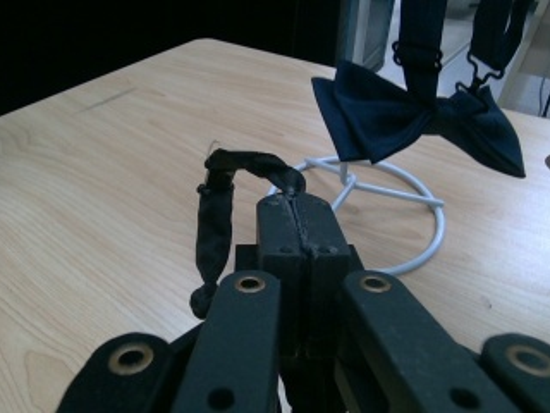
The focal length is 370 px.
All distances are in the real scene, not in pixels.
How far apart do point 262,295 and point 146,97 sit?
44.6 centimetres

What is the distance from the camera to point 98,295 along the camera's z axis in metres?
0.238

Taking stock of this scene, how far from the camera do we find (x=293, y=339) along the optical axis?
84 mm

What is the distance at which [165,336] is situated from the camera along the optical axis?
8.54 inches

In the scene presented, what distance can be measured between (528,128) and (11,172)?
515 millimetres

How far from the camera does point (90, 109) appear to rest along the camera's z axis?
1.434ft

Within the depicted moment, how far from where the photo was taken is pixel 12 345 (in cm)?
21.2

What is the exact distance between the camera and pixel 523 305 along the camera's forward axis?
233 mm

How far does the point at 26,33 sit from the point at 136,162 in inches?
30.59

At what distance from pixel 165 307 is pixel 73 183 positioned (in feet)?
0.562

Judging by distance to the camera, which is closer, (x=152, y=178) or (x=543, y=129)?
(x=152, y=178)

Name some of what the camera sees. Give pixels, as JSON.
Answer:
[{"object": "black strap", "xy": [219, 214]}]

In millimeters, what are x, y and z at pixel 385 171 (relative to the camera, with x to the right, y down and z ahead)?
(98, -31, 335)

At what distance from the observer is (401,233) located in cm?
27.9

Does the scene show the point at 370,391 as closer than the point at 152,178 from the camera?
Yes

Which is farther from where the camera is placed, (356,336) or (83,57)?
(83,57)

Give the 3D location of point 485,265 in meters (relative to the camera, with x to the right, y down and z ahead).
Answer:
(0.142, 0.040, 0.256)

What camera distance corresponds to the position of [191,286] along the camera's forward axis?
0.799ft
